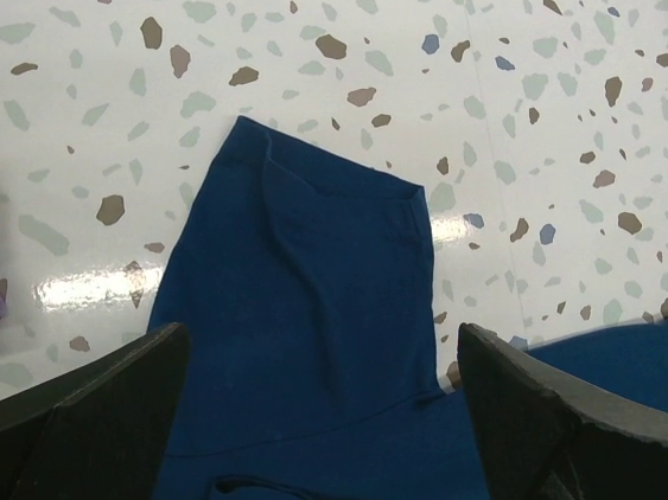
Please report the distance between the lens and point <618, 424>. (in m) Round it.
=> That's 0.07 m.
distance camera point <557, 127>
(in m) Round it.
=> Depth: 0.33 m.
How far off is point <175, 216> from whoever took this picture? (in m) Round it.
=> Estimated at 0.28 m.
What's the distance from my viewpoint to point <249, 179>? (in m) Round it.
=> Estimated at 0.29 m.
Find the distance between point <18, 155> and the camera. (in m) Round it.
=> 0.27 m from the camera.
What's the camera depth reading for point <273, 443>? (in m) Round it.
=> The depth is 0.27 m.
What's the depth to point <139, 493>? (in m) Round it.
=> 0.11 m or so.
